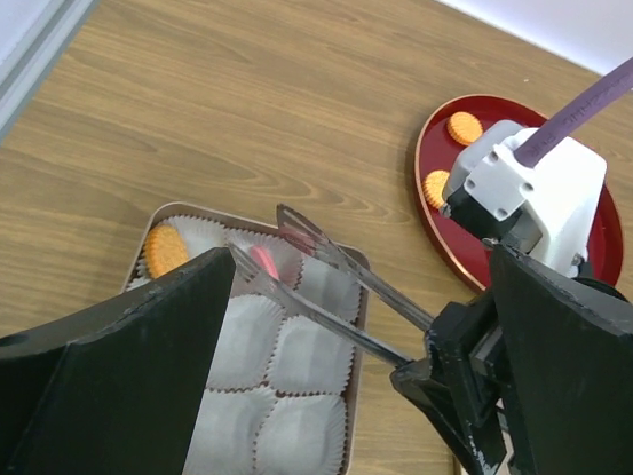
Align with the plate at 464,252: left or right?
right
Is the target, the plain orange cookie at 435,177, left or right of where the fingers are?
right
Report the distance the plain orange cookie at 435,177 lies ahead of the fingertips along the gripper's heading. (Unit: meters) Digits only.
0.267
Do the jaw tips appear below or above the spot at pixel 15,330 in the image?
above
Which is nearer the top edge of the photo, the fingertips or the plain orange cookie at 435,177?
the plain orange cookie at 435,177
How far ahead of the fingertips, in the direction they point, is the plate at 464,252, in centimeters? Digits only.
18.9
